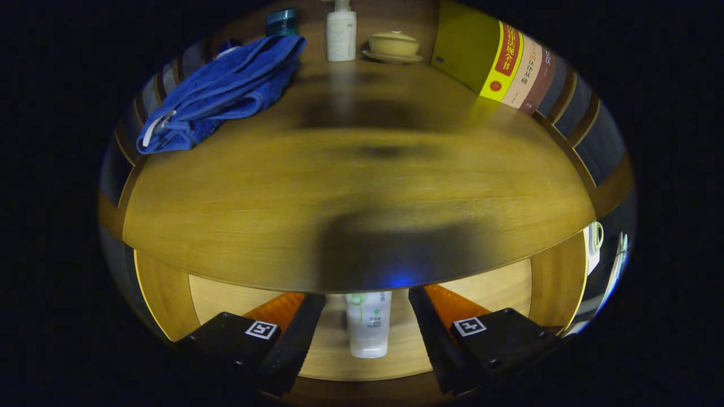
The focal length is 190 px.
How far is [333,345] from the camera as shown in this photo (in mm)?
275

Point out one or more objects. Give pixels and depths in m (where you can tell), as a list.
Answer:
- open drawer [223, 299]: 0.273 m
- white pump bottle [341, 35]
- saucer [392, 58]
- countertop [362, 192]
- white tube [369, 331]
- crumpled blue towel [226, 90]

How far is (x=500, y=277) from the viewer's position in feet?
1.15
